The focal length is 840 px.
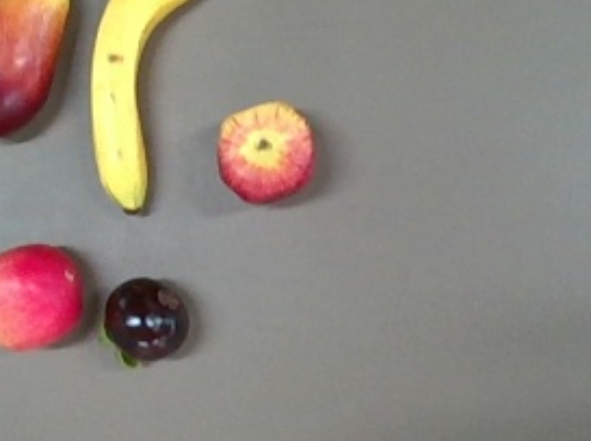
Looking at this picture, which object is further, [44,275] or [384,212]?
[384,212]

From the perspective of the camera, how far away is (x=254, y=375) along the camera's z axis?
0.621 meters

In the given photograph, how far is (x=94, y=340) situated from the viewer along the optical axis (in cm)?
62.5

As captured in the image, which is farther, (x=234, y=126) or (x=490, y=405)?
(x=490, y=405)

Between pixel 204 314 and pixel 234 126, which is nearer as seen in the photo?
pixel 234 126

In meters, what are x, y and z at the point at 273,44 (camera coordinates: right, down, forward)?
(-0.017, -0.126, 0.633)

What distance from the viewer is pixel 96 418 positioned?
622 millimetres

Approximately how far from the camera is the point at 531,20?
62.9cm

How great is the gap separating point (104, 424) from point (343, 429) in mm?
182

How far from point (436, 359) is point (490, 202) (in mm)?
121

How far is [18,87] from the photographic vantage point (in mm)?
587

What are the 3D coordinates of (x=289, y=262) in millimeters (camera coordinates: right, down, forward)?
(-6, 32, 625)

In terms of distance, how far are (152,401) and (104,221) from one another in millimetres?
140

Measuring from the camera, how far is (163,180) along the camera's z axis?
63.0cm

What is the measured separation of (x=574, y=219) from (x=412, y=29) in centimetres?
18.0

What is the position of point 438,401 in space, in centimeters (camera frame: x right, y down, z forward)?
(10.6, 13.5, 61.7)

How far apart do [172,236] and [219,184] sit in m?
0.052

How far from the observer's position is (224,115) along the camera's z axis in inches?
24.85

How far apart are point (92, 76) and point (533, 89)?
1.030ft

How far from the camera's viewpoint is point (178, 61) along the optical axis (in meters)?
0.634

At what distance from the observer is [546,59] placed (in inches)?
24.72
